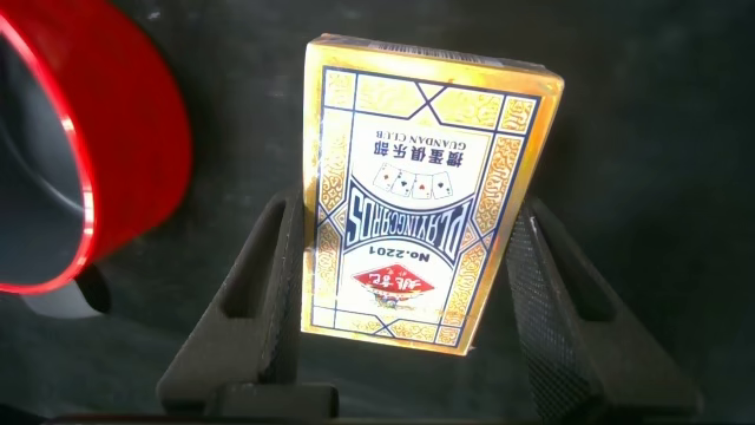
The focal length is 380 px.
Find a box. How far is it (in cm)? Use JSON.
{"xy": [428, 118], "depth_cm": 10.2}
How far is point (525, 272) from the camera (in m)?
0.111
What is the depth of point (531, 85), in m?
0.097
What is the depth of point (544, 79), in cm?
9.7
